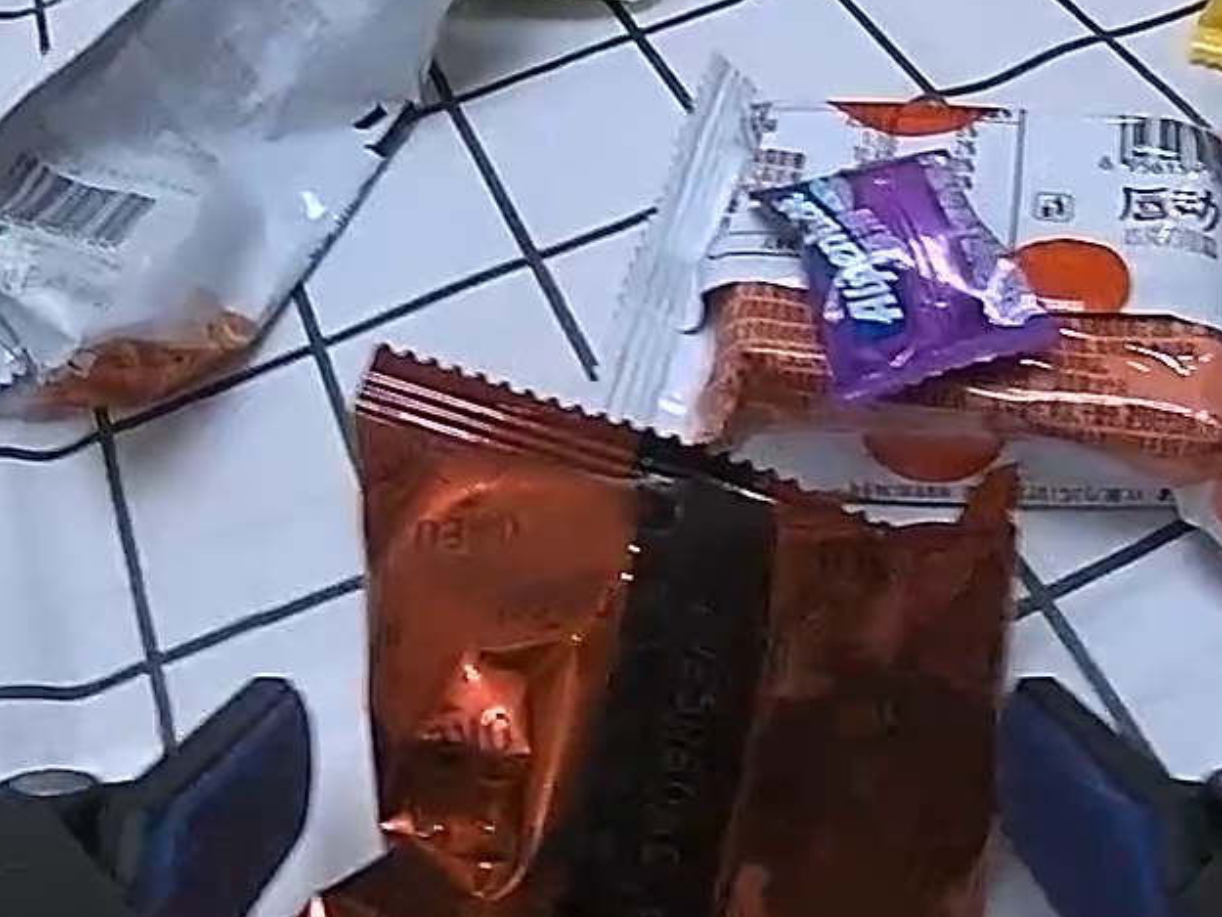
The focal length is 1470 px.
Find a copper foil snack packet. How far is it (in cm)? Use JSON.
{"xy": [685, 714], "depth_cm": 12.9}
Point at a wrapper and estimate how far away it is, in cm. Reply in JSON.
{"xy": [1162, 239], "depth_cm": 18.9}
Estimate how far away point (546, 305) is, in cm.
23.4
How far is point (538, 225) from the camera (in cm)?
24.6
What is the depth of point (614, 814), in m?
0.12
